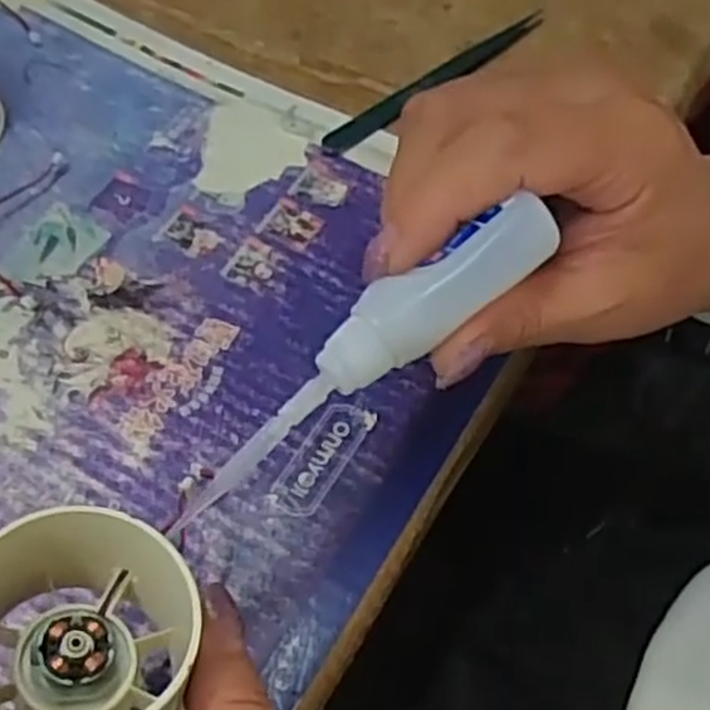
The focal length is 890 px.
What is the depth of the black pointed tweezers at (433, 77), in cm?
38.4
